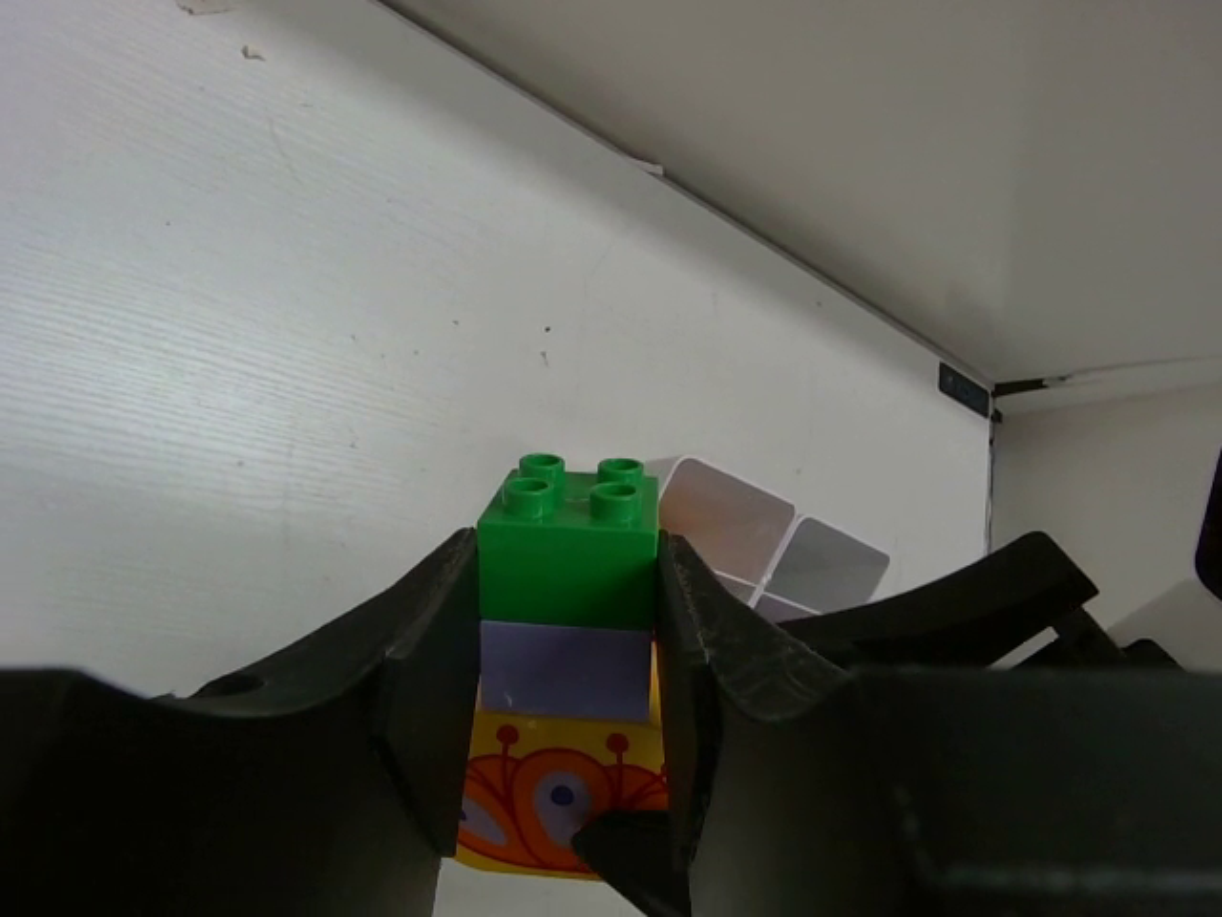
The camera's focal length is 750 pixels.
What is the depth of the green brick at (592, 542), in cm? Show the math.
Actual size: about 3.1 cm
Opposite edges: (477, 537), (656, 546)
Size in pixels = sqrt((656 - 477)^2 + (546 - 537)^2) = 179 px
Distance from the camera = focal length * actual size / size in pixels = 750 * 3.1 / 179 = 13.0 cm
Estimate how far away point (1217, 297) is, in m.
0.64
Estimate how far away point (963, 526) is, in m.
0.80
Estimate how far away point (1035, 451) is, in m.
0.90
